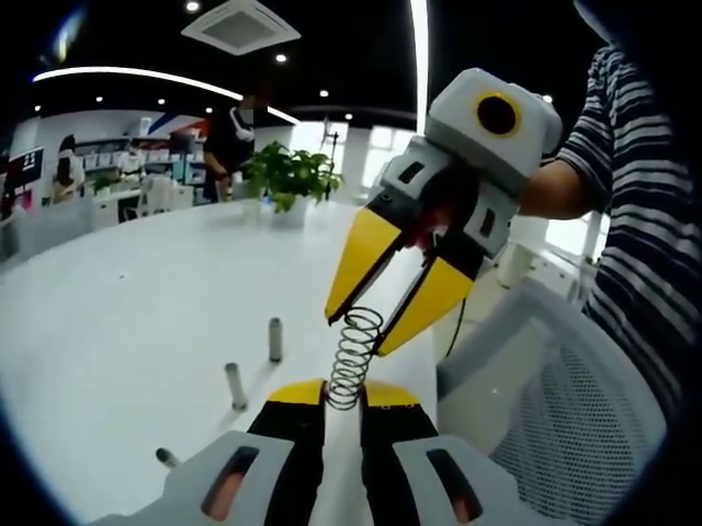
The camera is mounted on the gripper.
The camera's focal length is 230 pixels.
[request] Find the distance between point [214, 286] and the camera.
(A) 0.964 metres
(B) 0.375 metres
(C) 1.546 metres
(D) 0.601 metres
[reply] B
[request] Which is nearest the camera out of point [326, 216] and point [440, 363]?
(A) point [326, 216]
(B) point [440, 363]
[reply] B
[request] How far back from the lens is point [523, 381]?
(A) 0.086 metres
(B) 0.170 metres
[reply] B
[request] Determine whether point [374, 128] or point [473, 364] is closer to the camera.
(A) point [374, 128]
(B) point [473, 364]
[reply] B
[request] How far does point [440, 363] sit from point [523, 381]?
(A) 0.135 metres
(B) 0.234 metres
[reply] A
[request] What's the depth to point [185, 176]?
(A) 3.130 metres
(B) 11.783 metres
(C) 1.613 metres
(D) 6.073 metres
[reply] A
[request] How far are point [473, 364] and point [374, 128] from each other?
(A) 5.520 metres
(B) 1.282 metres
(C) 0.618 metres
(D) 2.661 metres
[reply] A
